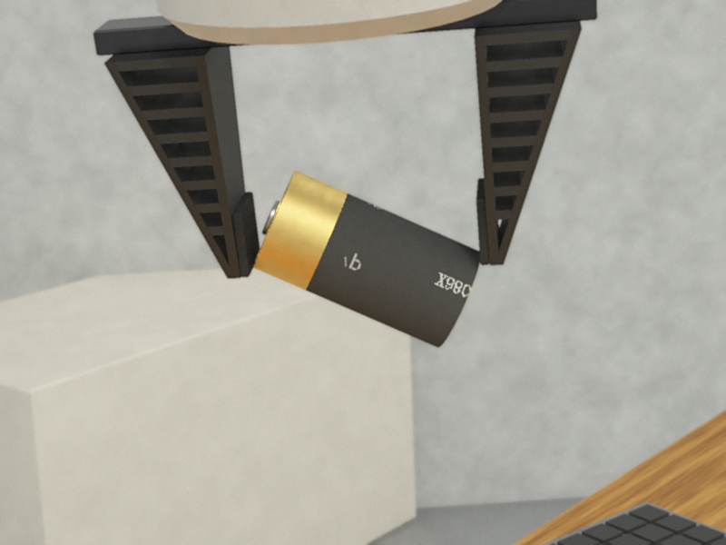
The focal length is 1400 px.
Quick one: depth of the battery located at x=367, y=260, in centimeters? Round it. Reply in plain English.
The camera is 33 cm from the battery located at x=367, y=260.

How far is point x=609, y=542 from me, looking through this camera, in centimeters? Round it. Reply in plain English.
About 75 cm from the camera.

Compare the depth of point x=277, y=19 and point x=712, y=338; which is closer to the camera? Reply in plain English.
Point x=277, y=19 sits closer.

